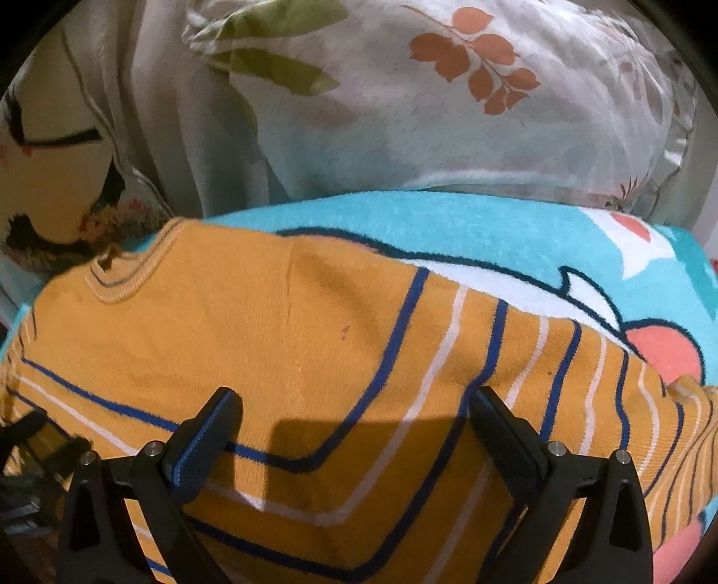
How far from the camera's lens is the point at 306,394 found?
0.354ft

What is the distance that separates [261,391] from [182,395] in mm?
41

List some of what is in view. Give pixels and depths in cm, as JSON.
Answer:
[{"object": "turquoise blanket", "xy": [449, 225], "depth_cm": 17.7}]

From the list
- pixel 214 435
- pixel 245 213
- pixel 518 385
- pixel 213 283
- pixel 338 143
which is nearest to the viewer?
pixel 214 435

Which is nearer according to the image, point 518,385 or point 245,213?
point 518,385

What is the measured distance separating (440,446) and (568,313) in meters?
0.11

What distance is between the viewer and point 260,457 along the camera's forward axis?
0.09 meters

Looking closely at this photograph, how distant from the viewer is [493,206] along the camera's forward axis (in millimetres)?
186

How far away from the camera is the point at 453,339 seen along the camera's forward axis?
0.358ft

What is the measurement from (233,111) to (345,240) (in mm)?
166

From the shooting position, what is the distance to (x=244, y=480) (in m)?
0.09

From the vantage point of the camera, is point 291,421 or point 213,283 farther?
point 213,283

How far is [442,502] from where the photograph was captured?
0.08 m

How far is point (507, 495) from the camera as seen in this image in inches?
3.06

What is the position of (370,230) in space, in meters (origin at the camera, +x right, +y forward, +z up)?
(0.010, 0.180, 0.052)

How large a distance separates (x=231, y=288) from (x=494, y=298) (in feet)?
0.44

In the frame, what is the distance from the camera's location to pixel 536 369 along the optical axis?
0.332ft

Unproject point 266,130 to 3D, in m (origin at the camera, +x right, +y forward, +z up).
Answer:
(-0.067, 0.169, 0.134)
